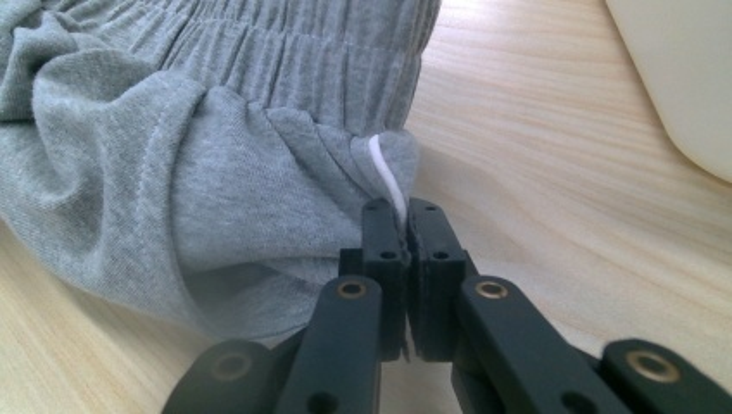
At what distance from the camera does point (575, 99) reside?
0.540ft

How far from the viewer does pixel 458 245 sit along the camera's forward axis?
0.08 metres

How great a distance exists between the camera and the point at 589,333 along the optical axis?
0.357 ft

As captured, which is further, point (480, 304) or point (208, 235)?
point (208, 235)

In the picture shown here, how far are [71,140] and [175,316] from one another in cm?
5.8

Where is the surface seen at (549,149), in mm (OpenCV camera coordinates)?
(74, -23, 150)

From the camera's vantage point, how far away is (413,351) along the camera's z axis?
10.7 cm

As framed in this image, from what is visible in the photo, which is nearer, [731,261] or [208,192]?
[208,192]

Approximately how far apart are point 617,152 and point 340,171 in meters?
0.11

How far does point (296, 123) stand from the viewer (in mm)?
113

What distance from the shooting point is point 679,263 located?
0.385ft

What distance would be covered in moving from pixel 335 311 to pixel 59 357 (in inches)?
4.73

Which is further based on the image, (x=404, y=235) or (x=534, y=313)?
(x=404, y=235)

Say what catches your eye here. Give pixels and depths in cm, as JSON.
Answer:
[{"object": "white drawstring", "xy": [385, 169], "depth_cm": 10.4}]

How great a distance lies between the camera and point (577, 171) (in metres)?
0.14

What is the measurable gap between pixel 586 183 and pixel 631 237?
0.080 ft

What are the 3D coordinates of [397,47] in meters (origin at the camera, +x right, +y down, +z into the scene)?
(0.010, -0.047, 0.111)

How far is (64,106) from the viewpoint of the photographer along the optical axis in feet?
0.34
